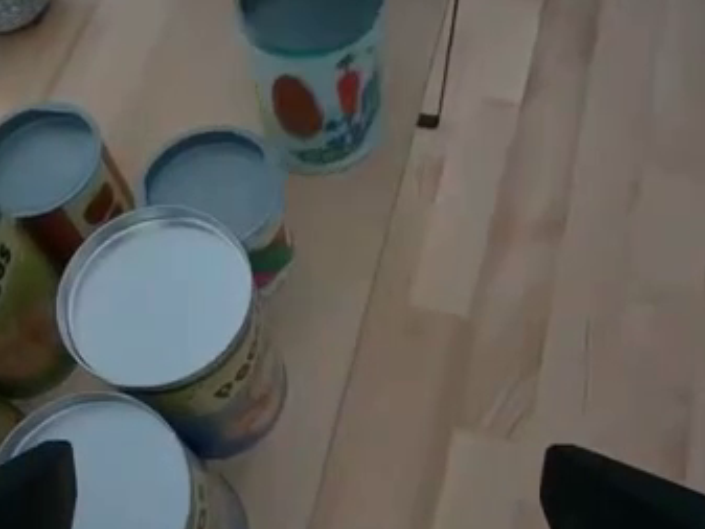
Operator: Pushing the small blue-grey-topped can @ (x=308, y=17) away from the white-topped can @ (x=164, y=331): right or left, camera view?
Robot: Right
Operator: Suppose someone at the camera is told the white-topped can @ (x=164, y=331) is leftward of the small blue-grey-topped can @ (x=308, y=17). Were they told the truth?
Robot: Yes
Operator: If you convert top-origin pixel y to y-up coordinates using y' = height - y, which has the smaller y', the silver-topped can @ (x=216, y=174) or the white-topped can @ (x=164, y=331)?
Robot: The white-topped can
